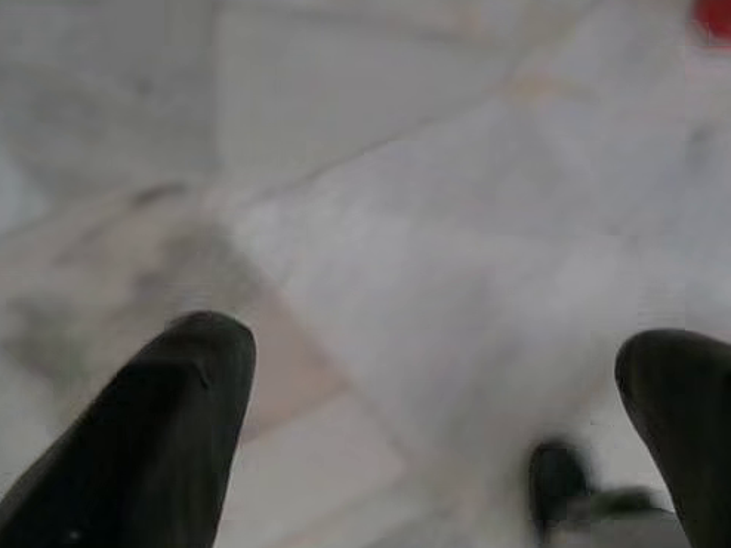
Who's farther from the camera here, the surface at [215, 514] or the surface at [412, 276]? the surface at [412, 276]
depth from camera for the surface at [478, 510] about 61.4 cm
What depth does the camera see the surface at [588, 288] at? about 60.6 cm
Can you measure the surface at [270, 267] to the surface at [412, 276]? about 15.5 cm
Which one's further back, the surface at [67, 71] or the surface at [728, 151]? the surface at [67, 71]
How much is the distance from the surface at [728, 151] to the surface at [215, 514]? about 65.6 cm
